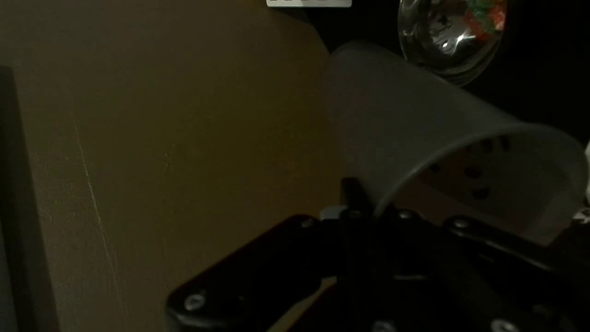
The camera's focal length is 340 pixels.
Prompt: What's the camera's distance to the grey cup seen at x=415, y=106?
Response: around 15.0 centimetres

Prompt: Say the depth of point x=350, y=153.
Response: around 17.2 centimetres

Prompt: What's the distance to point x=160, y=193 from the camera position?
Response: around 44.9 centimetres

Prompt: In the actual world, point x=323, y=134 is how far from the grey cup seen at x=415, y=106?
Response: around 40.6 centimetres

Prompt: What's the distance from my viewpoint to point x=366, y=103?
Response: around 17.4 centimetres

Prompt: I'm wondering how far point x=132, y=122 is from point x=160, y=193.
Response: around 11.5 centimetres

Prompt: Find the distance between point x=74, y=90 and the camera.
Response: around 47.1 centimetres

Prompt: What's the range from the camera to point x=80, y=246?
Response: around 39.7 centimetres

